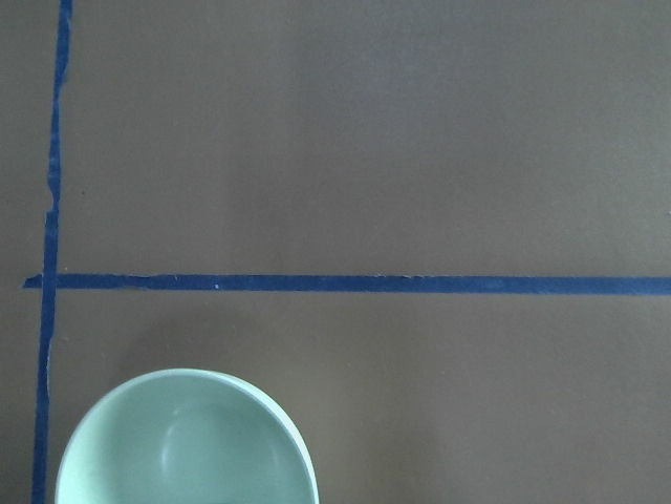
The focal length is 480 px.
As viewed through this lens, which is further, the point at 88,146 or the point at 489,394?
the point at 88,146

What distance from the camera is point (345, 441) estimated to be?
29.0 centimetres

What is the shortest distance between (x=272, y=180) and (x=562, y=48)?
19.2cm

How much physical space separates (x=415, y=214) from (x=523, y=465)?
0.158 metres

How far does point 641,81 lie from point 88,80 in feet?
1.138

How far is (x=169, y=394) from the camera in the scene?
0.275m

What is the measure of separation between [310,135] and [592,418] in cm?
23.5

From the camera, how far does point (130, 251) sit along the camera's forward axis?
1.024 feet

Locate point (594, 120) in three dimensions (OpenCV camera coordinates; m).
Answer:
(0.152, -0.077, 0.285)

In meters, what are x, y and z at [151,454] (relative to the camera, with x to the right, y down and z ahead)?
(-0.111, 0.122, 0.291)

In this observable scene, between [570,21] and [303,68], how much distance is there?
16.4 cm

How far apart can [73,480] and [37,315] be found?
0.115m

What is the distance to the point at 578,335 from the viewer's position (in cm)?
27.9

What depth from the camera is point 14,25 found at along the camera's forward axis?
332 millimetres

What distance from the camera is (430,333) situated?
11.35 inches

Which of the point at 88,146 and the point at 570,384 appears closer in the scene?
the point at 570,384

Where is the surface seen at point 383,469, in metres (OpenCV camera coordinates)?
(0.027, 0.130, 0.286)

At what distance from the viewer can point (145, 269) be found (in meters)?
0.310

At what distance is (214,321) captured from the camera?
30.3 centimetres

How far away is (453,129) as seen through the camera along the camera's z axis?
0.294 meters
